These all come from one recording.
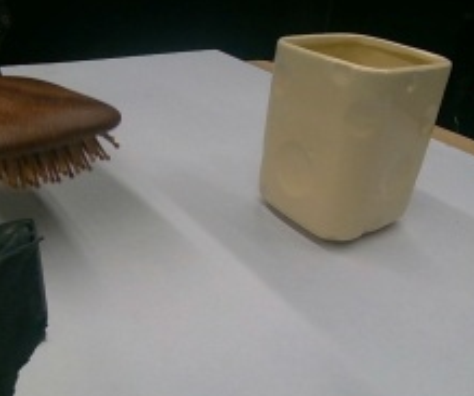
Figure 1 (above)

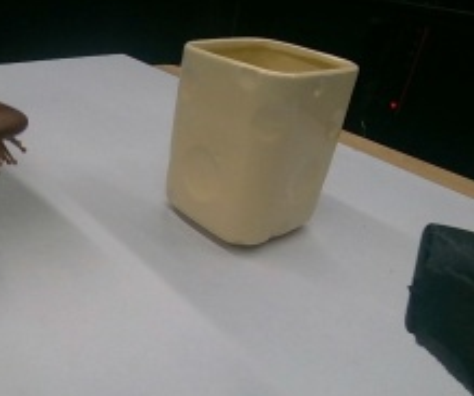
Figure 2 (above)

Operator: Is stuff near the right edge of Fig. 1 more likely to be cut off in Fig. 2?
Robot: no
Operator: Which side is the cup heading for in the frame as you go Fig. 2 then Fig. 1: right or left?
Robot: right
